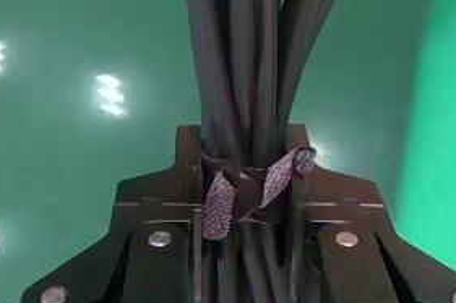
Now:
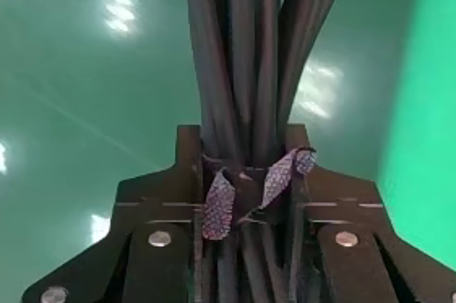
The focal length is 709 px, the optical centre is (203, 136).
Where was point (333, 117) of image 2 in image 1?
hidden
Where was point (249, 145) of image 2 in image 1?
on the gripper
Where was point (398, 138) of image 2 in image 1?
hidden
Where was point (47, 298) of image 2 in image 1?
on the gripper
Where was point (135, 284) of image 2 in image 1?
on the gripper
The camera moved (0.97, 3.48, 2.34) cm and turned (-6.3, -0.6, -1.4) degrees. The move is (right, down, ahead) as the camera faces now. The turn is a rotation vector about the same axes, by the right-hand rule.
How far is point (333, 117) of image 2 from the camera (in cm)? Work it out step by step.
In image 1: hidden, so can't triangulate
Estimated depth ≈ 45.3 cm
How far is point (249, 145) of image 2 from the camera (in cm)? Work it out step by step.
In image 1: it moves with the camera, so can't triangulate
Estimated depth ≈ 14.8 cm
